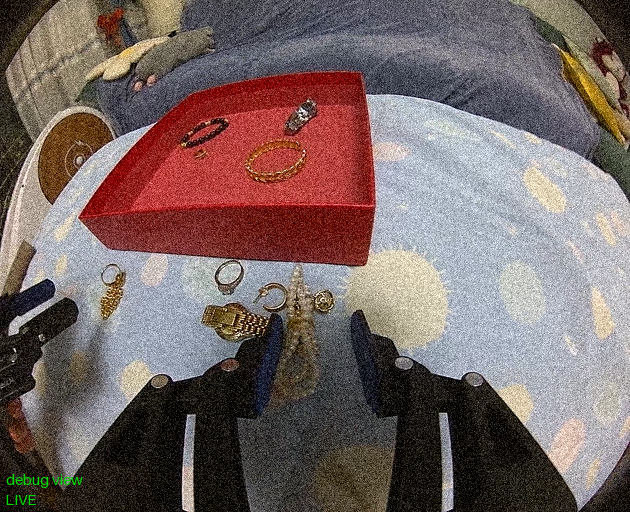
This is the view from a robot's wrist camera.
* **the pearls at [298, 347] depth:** 4.5 in
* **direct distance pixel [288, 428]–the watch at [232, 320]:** 2.5 in
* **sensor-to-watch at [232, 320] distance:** 4.8 in
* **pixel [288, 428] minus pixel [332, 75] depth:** -5.4 in
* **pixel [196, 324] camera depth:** 5.2 in
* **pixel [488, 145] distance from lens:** 8.0 in
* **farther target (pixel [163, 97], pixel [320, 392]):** pixel [163, 97]
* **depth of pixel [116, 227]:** 5.5 in
